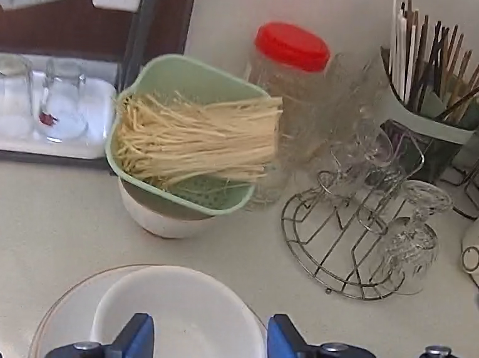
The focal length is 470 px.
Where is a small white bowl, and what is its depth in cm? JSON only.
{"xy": [154, 214], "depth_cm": 41.4}
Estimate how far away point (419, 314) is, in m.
0.509
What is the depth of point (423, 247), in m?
0.452
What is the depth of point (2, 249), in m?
0.414
